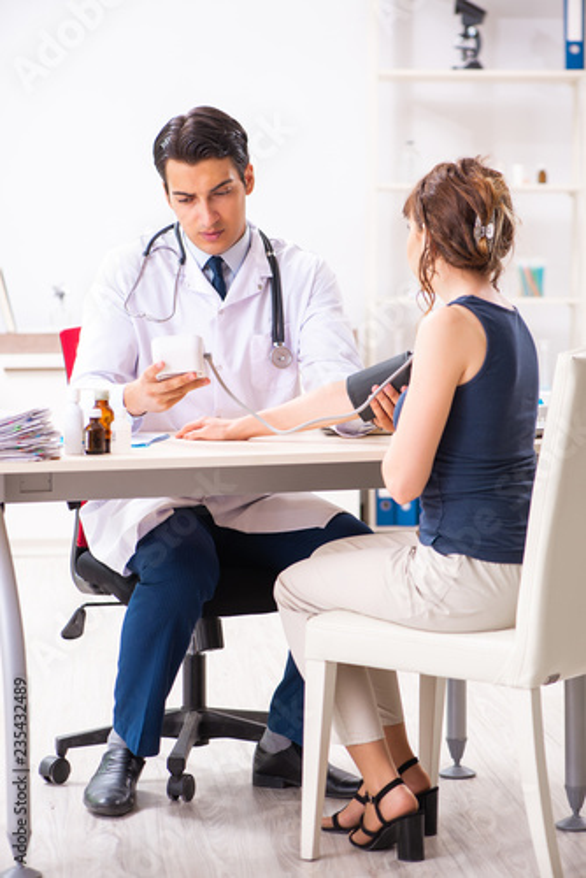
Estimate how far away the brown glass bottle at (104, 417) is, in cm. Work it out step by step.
Edges: (96, 392), (110, 451)
True size ~ 11.2 cm
Size in the image = sqrt((110 - 96)**2 + (451 - 392)**2) = 61 px
Focal length ~ 1930 px
Distance = focal length * true size / size in the image = 1930 * 11.2 / 61 = 354.4 cm
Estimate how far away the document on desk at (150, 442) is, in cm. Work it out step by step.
Edges: (131, 443), (169, 438)
True size ~ 7.5 cm
Size in the image = sqrt((169 - 131)**2 + (443 - 438)**2) = 38 px
Distance = focal length * true size / size in the image = 1930 * 7.5 / 38 = 380.9 cm
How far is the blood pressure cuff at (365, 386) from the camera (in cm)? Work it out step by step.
Edges: (347, 395), (411, 365)
True size ~ 13.5 cm
Size in the image = sqrt((411 - 347)**2 + (395 - 365)**2) = 71 px
Distance = focal length * true size / size in the image = 1930 * 13.5 / 71 = 367.0 cm
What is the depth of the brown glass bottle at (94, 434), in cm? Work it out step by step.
Edges: (95, 408), (95, 455)
True size ~ 8.5 cm
Size in the image = 455 - 408 = 47 px
Distance = focal length * true size / size in the image = 1930 * 8.5 / 47 = 349.0 cm
